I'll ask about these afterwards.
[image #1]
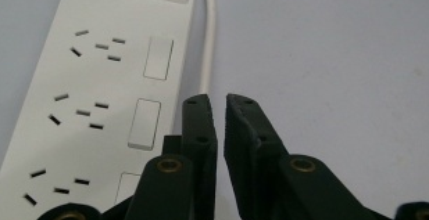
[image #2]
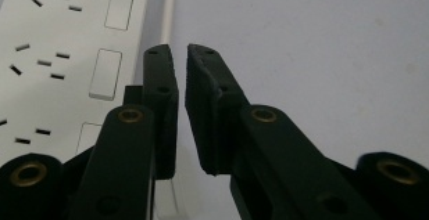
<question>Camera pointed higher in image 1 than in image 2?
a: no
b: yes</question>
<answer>b</answer>
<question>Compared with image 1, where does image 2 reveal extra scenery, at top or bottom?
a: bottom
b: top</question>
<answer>a</answer>
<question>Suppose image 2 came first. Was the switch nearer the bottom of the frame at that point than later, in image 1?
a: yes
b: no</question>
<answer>b</answer>
